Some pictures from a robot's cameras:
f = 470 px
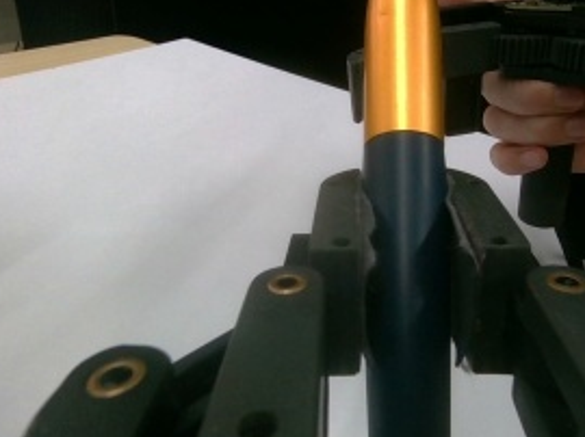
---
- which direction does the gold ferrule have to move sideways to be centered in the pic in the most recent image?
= left
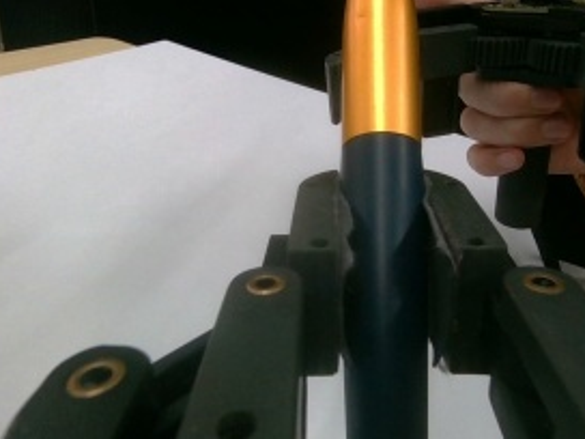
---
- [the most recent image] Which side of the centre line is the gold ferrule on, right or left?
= right
